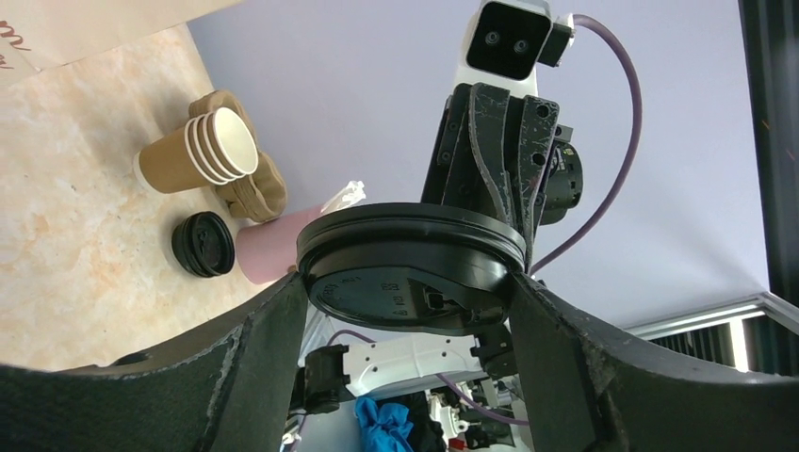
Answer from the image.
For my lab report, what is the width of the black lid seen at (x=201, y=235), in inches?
Around 3 in.
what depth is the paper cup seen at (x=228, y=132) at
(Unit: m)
Around 0.51 m.
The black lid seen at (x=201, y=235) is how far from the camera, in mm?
Around 550 mm.
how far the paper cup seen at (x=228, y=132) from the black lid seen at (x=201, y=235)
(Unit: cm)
Around 15 cm.
